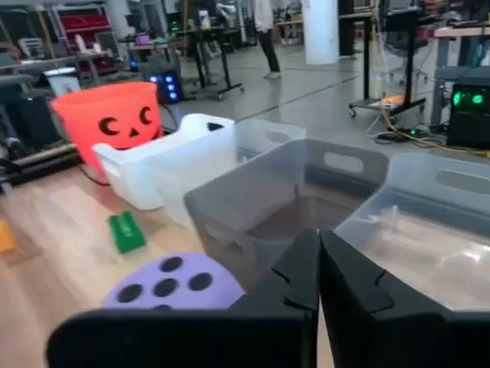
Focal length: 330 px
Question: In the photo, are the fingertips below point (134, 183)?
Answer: Yes

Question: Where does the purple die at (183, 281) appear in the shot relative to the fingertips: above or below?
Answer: Below

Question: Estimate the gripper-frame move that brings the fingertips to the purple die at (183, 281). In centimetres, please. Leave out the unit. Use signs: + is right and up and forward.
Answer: [-8.1, -8.4, 9.0]

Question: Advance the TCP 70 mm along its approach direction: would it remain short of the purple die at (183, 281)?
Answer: Yes

